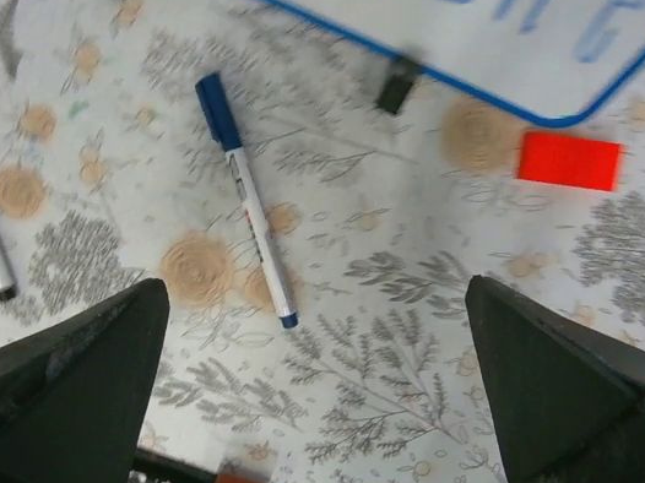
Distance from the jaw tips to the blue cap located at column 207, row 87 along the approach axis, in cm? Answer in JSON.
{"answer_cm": 15}
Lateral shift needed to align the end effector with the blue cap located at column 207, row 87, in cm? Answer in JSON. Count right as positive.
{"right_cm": -6}
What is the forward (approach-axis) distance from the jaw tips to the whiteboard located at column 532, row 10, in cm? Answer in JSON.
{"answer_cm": 14}
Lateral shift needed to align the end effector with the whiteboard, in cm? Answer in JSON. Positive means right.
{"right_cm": 9}
